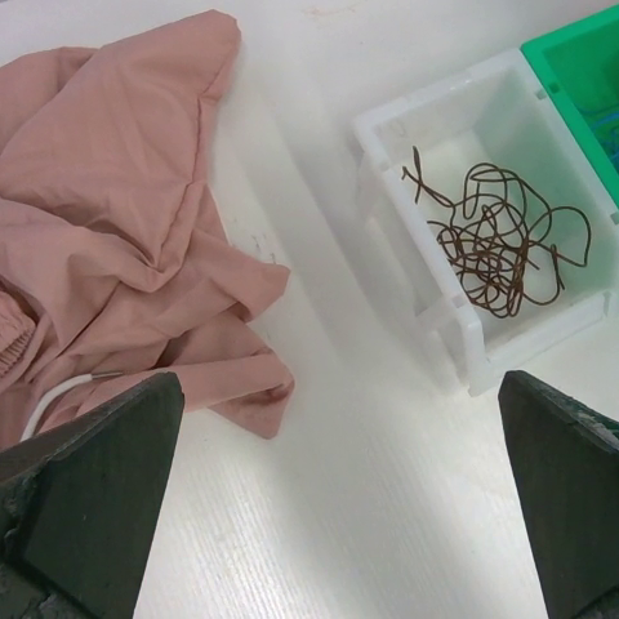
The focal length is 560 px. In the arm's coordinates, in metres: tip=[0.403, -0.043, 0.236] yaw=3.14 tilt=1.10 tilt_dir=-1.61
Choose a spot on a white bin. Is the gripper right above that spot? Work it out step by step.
White bin: at (476, 119)
Where the gripper would land: (318, 413)
Gap right in the picture ≈ 0.112 m
Gap up in the picture ≈ 0.205 m
Picture right, in the arm's axes = (cos(yaw), sin(yaw)) = (cos(3.14), sin(3.14)) = (-1.000, 0.002)
Picture up, in the arm's axes = (-sin(yaw), cos(yaw)) = (-0.002, -1.000)
Move = gap right × picture right + gap up × picture up = 0.112 × (-1.000, 0.002) + 0.205 × (-0.002, -1.000) = (-0.112, -0.205) m
Target = tip + move = (0.403, -0.043) + (-0.112, -0.205) = (0.291, -0.248) m
Distance to move = √((-0.112)² + (-0.205)²) = 0.234 m
Lined up (within 0.02 m)? 0.234 ≥ 0.02, so no
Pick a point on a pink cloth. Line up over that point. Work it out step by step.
Pink cloth: at (21, 270)
Where the gripper would land: (318, 413)
Gap right in the picture ≈ -0.155 m
Gap up in the picture ≈ 0.070 m
Picture right, in the arm's axes = (cos(yaw), sin(yaw)) = (cos(3.14), sin(3.14)) = (-1.000, 0.002)
Picture up, in the arm's axes = (-sin(yaw), cos(yaw)) = (-0.002, -1.000)
Move = gap right × picture right + gap up × picture up = -0.155 × (-1.000, 0.002) + 0.070 × (-0.002, -1.000) = (0.155, -0.070) m
Target = tip + move = (0.403, -0.043) + (0.155, -0.070) = (0.558, -0.113) m
Distance to move = √(0.155² + (-0.070)²) = 0.170 m
Lined up already (within 0.02 m)? 0.170 ≥ 0.02, so no
